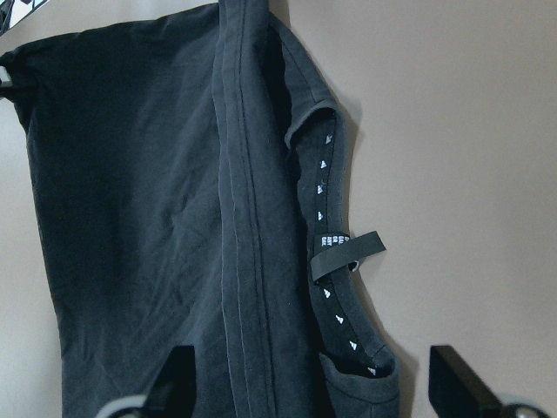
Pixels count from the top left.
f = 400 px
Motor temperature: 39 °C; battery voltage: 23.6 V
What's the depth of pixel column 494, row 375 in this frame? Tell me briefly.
Estimated at 222 millimeters.
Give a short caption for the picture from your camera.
Dark folded cloth on a pale surface
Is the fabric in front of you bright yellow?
No, the fabric is a dark navy or charcoal colour.
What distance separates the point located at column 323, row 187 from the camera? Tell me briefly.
Around 318 millimeters.
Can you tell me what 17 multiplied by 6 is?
17 multiplied by 6 is 102.
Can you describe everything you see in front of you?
A dark piece of fabric, which looks like a folded garment, lies on a plain pale surface. Along its right side is a strip with small white triangular marks and a short grey strap or tag across it. Dark parts of the gripper show at the bottom edge.
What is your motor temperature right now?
My motor temperature is 39 °C.
